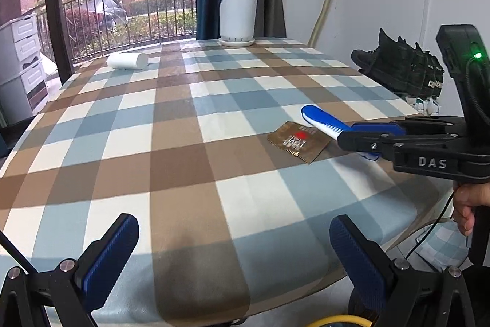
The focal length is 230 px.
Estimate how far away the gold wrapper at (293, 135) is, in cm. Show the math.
Physical size ≈ 6.2 cm
Opposite edges: (278, 127), (322, 152)
Size in the image = √((322 − 278)² + (152 − 127)²) = 51 px
Depth = focal length × physical size / size in the image = 230 × 6.2 / 51 = 28.0 cm
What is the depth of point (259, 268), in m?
0.14
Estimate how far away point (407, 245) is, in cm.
61.9
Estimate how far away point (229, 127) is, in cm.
28.3
